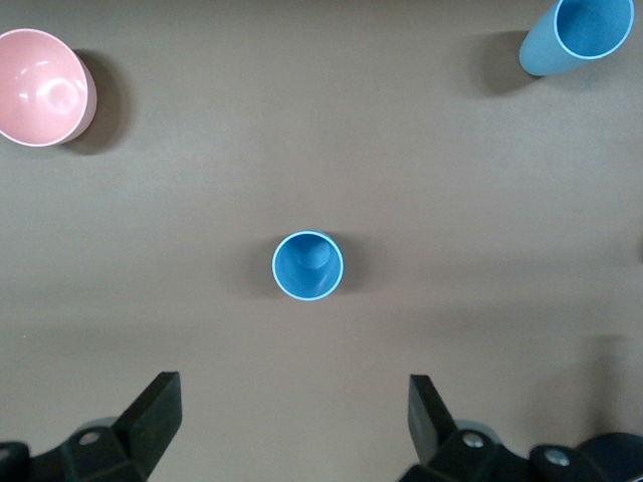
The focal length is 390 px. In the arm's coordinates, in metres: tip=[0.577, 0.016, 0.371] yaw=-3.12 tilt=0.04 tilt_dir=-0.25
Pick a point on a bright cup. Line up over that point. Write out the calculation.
Bright cup: pixel (308, 266)
Going straight down, the gripper lands at: (324, 257)
Error right in the image ≈ -0.021 m
Error up in the image ≈ -0.013 m
Image right, in the arm's axes = (cos(yaw), sin(yaw)) = (cos(-3.12), sin(-3.12)) = (-1.000, -0.022)
Image up, in the arm's axes = (-sin(yaw), cos(yaw)) = (0.022, -1.000)
Move = error right · image right + error up · image up = -0.021 · (-1.000, -0.022) + (-0.013) · (0.022, -1.000) = (0.021, 0.013) m
Goal = tip + move = (0.577, 0.016) + (0.021, 0.013) = (0.598, 0.029) m
Distance to move = √(0.021² + 0.013²) = 0.025 m
Lined up to begin with (within 0.02 m)? 0.025 ≥ 0.02, so no
